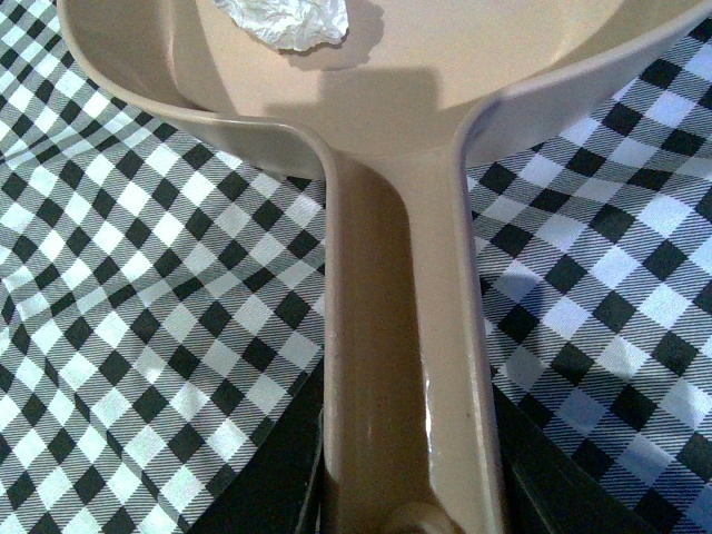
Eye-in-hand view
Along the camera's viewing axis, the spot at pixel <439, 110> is 15.3 cm out.
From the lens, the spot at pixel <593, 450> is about 12.9 cm away.
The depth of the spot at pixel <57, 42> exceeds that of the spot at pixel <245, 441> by 7.8 cm.
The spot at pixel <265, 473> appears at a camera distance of 6.5 cm.
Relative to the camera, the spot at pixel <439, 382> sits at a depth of 8.1 cm.
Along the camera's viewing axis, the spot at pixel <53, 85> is 22.0 cm out.
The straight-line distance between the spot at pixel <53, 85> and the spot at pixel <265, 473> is 24.2 cm.
